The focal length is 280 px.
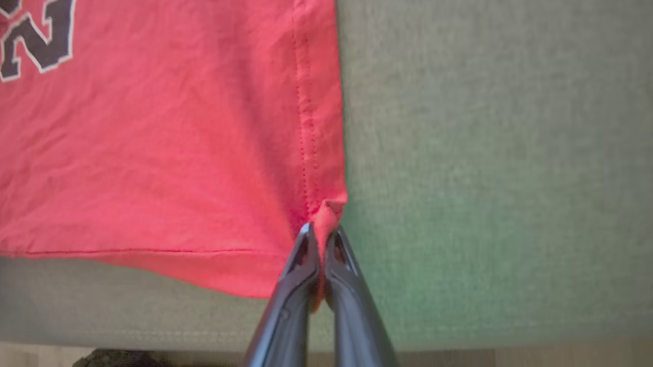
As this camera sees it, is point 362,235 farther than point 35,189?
No

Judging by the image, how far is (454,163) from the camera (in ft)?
0.380

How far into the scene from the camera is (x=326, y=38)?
123 mm

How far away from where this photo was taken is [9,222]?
6.86 inches

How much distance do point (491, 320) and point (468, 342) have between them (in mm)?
15

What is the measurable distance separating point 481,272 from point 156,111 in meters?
0.177

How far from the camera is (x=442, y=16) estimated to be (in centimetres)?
11.9

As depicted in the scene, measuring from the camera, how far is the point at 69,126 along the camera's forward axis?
6.42 inches

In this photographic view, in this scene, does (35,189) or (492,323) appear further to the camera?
(35,189)

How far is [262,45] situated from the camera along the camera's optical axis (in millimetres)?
125

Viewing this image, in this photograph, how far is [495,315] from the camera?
11.6 cm

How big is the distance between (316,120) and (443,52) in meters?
0.059

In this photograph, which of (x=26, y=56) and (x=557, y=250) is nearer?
(x=557, y=250)

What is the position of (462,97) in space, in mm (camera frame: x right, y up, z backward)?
(55, 34, -116)

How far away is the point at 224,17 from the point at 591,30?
149 mm

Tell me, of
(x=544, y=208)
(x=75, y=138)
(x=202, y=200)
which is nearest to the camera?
(x=544, y=208)

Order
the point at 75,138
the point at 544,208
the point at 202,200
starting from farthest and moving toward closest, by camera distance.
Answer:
the point at 75,138 → the point at 202,200 → the point at 544,208

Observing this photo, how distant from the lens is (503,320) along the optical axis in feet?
0.379

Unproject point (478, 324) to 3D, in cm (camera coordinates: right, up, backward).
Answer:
(6.7, -6.2, -11.8)

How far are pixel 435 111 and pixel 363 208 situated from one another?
0.050m

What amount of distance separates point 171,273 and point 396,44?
161 mm

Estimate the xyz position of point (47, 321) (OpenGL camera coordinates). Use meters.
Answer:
(-0.214, -0.106, -0.188)

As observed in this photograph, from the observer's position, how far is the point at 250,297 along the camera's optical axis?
0.445 feet
